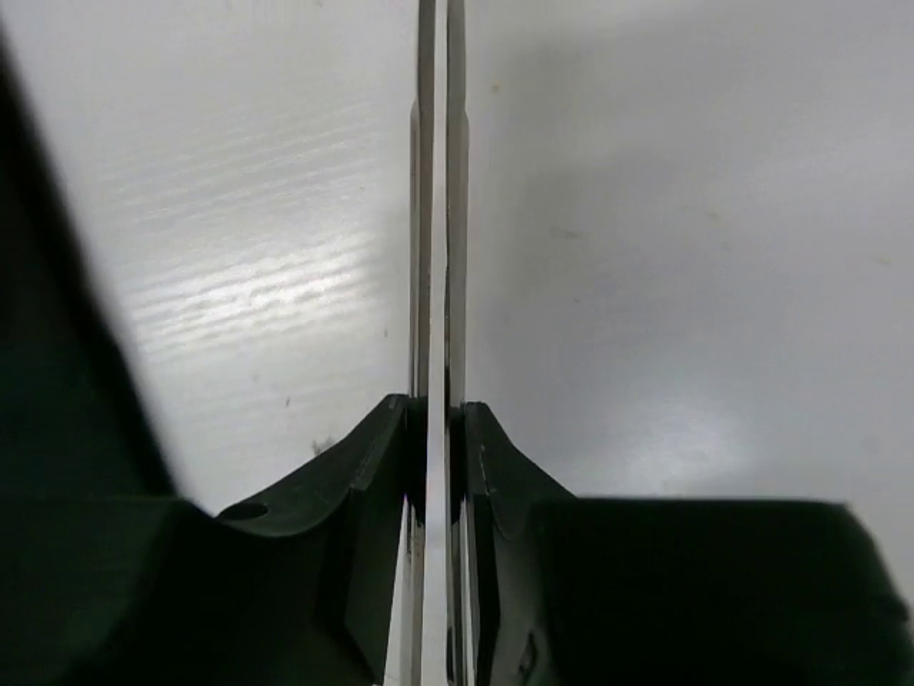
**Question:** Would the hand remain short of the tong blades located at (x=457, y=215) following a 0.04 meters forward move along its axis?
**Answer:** yes

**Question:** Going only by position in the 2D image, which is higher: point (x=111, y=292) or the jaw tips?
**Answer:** point (x=111, y=292)

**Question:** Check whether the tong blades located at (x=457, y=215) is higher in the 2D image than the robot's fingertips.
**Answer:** yes

